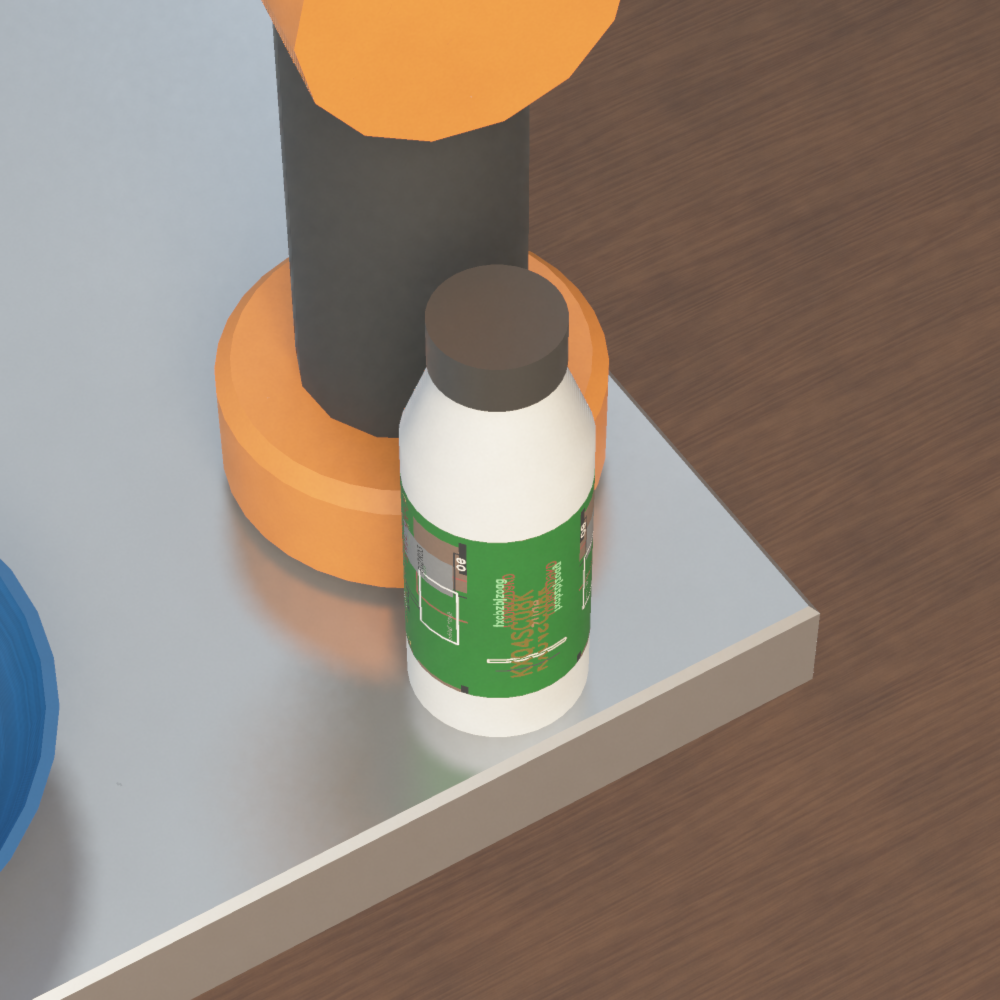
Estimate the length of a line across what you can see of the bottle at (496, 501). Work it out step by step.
Real size ≈ 4.2 cm
Edge pixels: (401, 501), (593, 501)
Size in the image = 593 - 401 = 192 px
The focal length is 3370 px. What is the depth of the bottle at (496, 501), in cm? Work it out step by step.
Distance = focal length · real size / size in the image = 3370 · 4.2 / 192 = 73.7 cm
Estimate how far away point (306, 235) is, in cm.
75.3
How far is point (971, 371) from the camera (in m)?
1.980
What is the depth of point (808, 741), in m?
1.808
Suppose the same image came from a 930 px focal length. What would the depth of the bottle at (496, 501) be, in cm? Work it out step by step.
Distance = focal length · real size / size in the image = 930 · 4.2 / 192 = 20.3 cm
